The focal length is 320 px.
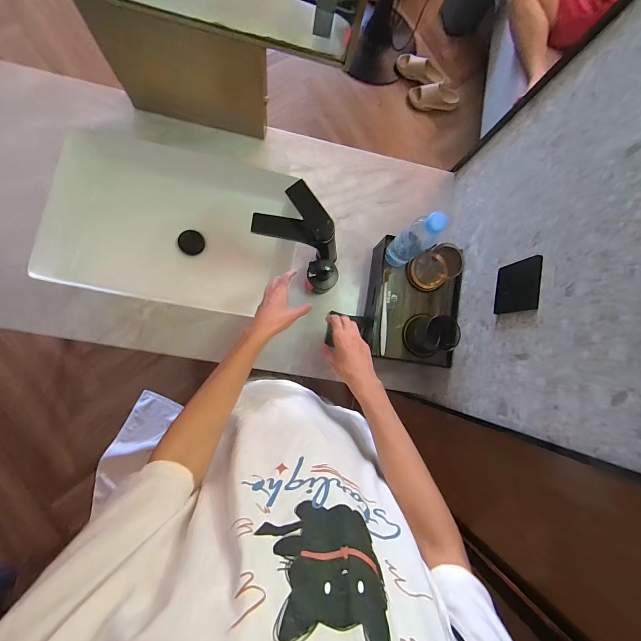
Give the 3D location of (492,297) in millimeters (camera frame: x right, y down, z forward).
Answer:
(315, -42, 588)

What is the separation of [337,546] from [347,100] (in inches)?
80.66

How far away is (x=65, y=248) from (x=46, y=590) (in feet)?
2.427

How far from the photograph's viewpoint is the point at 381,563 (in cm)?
29.9

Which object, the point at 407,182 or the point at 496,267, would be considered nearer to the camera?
the point at 496,267

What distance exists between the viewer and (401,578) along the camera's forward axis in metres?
0.293

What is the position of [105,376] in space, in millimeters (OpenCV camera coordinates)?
(-1035, 271, 1545)

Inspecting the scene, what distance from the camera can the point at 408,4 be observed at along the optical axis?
66.79 inches

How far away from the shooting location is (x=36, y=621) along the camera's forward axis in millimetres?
198

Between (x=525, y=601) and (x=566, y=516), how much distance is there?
0.139m

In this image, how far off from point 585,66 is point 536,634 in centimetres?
83.4

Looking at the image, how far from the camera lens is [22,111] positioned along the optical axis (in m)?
0.693

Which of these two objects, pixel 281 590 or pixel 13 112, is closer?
pixel 281 590

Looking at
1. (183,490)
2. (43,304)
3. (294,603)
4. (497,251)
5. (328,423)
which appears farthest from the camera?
(43,304)

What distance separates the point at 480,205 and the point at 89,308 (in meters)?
0.873

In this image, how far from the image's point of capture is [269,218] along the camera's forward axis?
0.610 meters

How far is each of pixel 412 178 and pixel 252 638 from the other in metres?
0.866

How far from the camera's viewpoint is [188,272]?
0.860 metres

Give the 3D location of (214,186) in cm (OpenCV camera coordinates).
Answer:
(-26.8, -33.9, 81.2)

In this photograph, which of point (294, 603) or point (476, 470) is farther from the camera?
point (476, 470)

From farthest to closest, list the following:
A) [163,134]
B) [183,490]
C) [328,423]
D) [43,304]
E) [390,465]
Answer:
[163,134]
[43,304]
[328,423]
[390,465]
[183,490]

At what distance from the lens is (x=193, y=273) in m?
0.862

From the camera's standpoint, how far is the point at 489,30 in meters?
1.724
